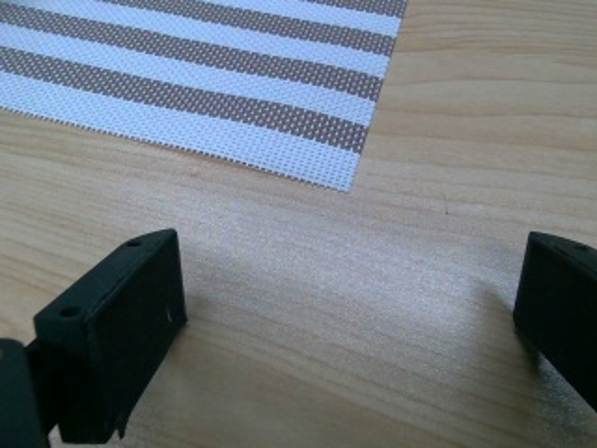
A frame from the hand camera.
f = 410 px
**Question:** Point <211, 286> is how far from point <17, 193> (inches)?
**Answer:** Roughly 2.6 inches in a straight line.

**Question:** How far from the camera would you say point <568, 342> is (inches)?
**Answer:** Point <568, 342> sits about 2.8 inches away.

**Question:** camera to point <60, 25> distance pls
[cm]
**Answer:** It's roughly 15.8 centimetres from the lens.

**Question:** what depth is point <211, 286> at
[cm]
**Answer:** Looks like 10.5 centimetres.

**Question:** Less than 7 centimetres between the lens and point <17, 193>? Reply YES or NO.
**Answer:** NO

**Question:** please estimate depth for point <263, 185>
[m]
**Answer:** Its depth is about 0.119 metres.

